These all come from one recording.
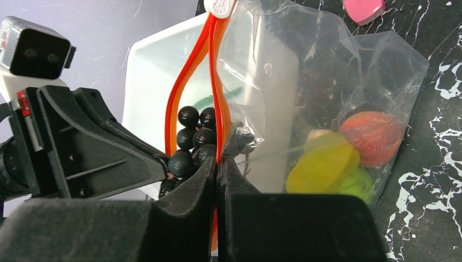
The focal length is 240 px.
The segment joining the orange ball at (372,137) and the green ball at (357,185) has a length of 64 mm.
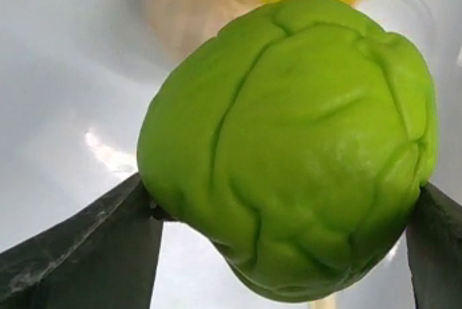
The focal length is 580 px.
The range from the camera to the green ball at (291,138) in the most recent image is 110 mm.
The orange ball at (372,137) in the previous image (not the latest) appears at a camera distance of 298 mm.
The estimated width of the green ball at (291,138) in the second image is 58 mm.
